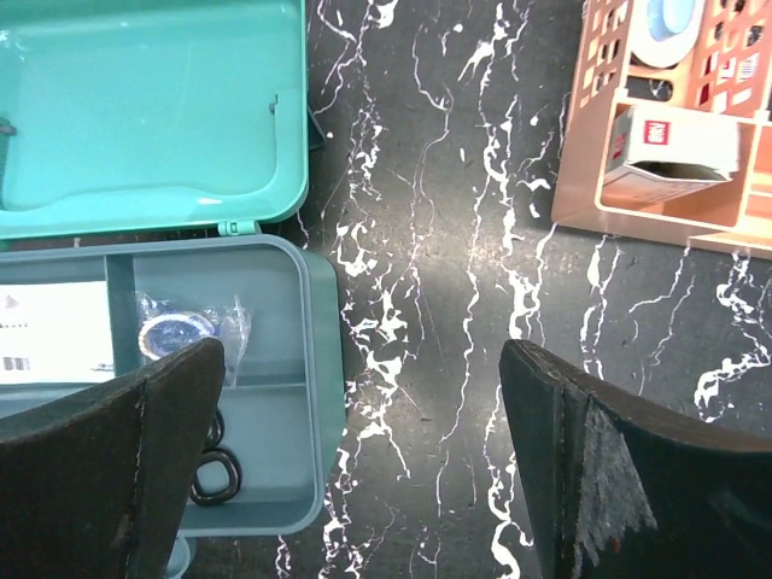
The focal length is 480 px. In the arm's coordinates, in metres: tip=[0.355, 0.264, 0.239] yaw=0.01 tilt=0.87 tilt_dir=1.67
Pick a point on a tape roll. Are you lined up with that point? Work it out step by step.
Tape roll: at (666, 24)
Going straight down, the gripper lands at: (397, 312)
Gap right in the picture ≈ 0.185 m
Gap up in the picture ≈ 0.198 m
Picture right, in the arm's axes = (cos(yaw), sin(yaw)) = (cos(0.01), sin(0.01)) = (1.000, 0.010)
Picture up, in the arm's axes = (-sin(yaw), cos(yaw)) = (-0.010, 1.000)
Move = gap right × picture right + gap up × picture up = 0.185 × (1.000, 0.010) + 0.198 × (-0.010, 1.000) = (0.183, 0.200) m
Goal = tip + move = (0.355, 0.264) + (0.183, 0.200) = (0.538, 0.464) m
Length of the move = √(0.183² + 0.200²) = 0.271 m
Lined up (within 0.02 m)? 0.271 ≥ 0.02, so no
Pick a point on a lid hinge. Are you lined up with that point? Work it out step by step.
Lid hinge: at (245, 226)
Going straight down, the gripper lands at: (397, 312)
Gap right in the picture ≈ -0.071 m
Gap up in the picture ≈ 0.050 m
Picture right, in the arm's axes = (cos(yaw), sin(yaw)) = (cos(0.01), sin(0.01)) = (1.000, 0.010)
Picture up, in the arm's axes = (-sin(yaw), cos(yaw)) = (-0.010, 1.000)
Move = gap right × picture right + gap up × picture up = -0.071 × (1.000, 0.010) + 0.050 × (-0.010, 1.000) = (-0.071, 0.049) m
Goal = tip + move = (0.355, 0.264) + (-0.071, 0.049) = (0.284, 0.313) m
Length of the move = √((-0.071)² + 0.049²) = 0.086 m
Lined up (within 0.02 m)? 0.086 ≥ 0.02, so no
